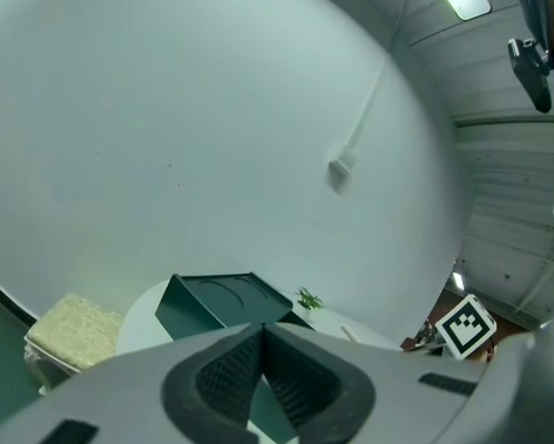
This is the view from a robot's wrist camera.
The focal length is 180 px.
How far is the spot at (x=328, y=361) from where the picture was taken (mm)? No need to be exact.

62

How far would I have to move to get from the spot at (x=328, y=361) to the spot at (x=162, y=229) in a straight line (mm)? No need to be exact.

587

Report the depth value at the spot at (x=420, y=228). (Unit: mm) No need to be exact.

1022

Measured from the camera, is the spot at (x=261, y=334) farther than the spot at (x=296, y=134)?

no

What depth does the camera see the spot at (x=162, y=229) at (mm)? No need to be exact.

500

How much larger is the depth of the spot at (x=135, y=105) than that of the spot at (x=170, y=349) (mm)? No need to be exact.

349

